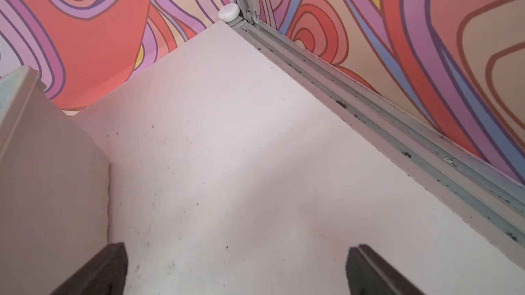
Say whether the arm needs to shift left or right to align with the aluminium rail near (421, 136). right
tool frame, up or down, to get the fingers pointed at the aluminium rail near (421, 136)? down
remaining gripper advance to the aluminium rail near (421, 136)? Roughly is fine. about 0.15m
